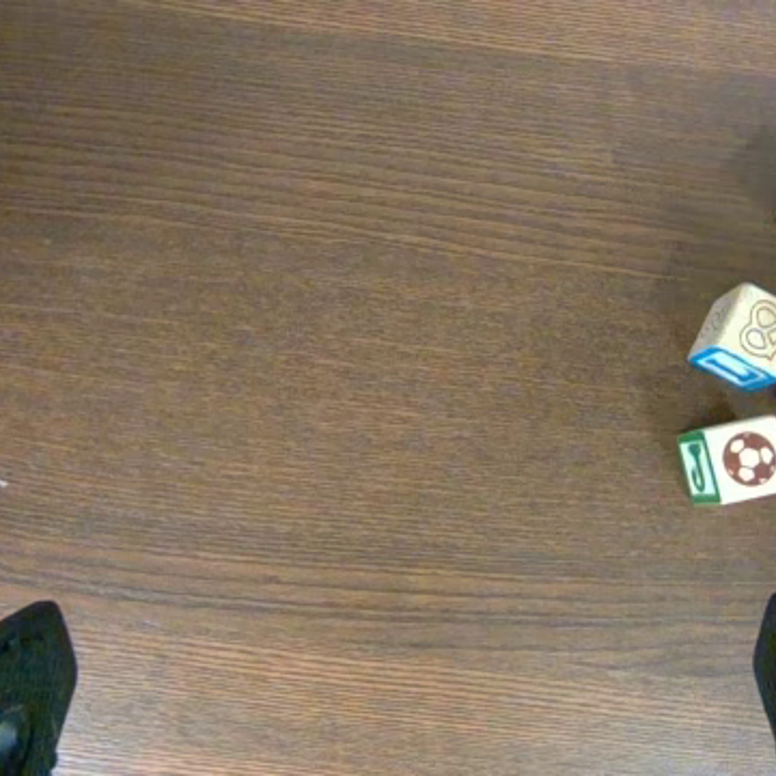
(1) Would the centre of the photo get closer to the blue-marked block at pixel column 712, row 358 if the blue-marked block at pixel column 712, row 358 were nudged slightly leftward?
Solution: yes
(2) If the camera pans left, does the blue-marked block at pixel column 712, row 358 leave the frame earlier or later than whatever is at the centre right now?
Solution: earlier
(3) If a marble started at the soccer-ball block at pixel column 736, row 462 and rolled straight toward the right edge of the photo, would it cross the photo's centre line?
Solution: no
